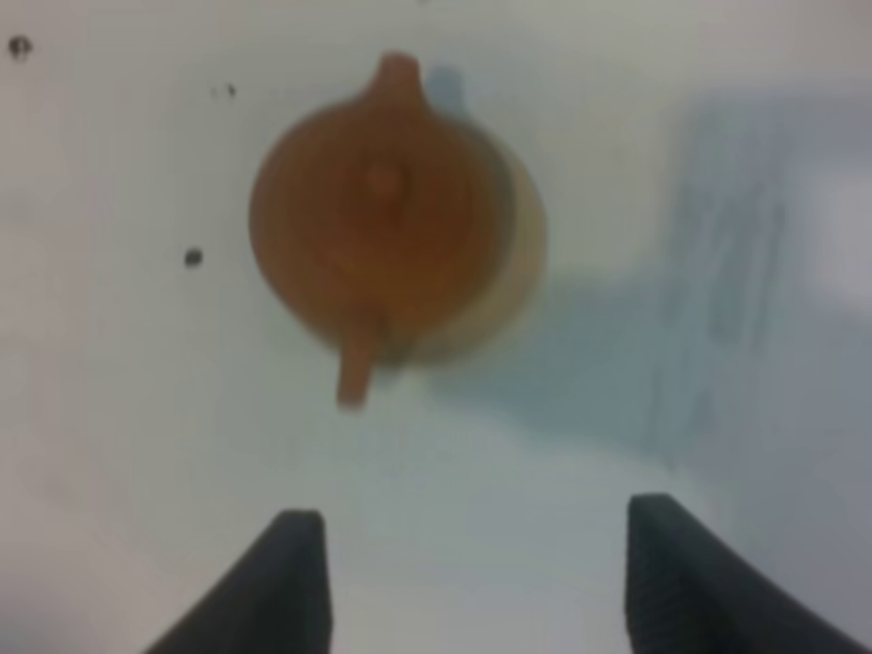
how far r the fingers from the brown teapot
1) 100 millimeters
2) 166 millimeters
2)
